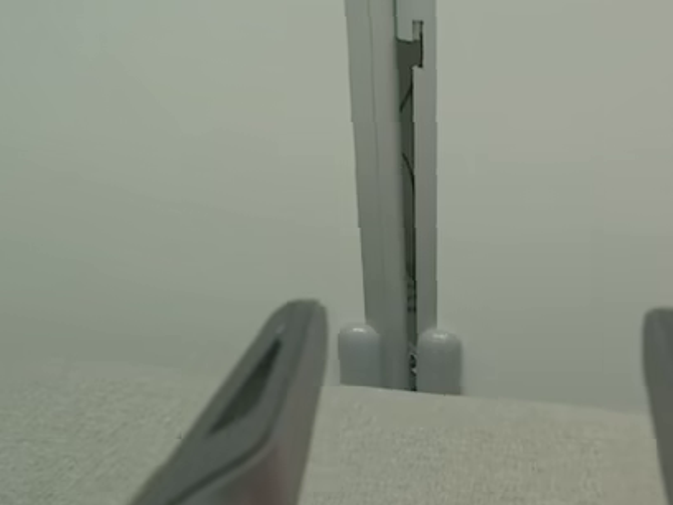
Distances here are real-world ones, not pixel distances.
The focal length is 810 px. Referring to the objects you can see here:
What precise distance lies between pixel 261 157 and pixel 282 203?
0.04 metres

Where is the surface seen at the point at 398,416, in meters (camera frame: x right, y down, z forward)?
(0.031, 0.081, 0.398)

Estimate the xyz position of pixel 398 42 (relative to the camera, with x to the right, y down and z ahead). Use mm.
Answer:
(48, -159, 616)

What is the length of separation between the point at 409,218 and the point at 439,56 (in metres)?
0.14

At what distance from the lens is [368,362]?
28.24 inches

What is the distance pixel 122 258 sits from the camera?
76.3 centimetres

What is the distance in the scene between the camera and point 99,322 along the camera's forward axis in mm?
803

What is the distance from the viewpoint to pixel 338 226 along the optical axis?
2.239 ft

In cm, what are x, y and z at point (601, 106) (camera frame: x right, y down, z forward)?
(19.3, -10.9, 57.4)

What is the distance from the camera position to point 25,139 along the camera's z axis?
2.433 feet

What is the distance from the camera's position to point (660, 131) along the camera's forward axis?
0.57 metres

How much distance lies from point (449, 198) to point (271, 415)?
0.57 meters

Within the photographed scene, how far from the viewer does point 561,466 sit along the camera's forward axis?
34.3 cm

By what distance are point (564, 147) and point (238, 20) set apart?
0.863 feet

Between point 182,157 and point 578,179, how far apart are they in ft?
1.06

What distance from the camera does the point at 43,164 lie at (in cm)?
74.8

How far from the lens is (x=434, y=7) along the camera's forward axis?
0.59m
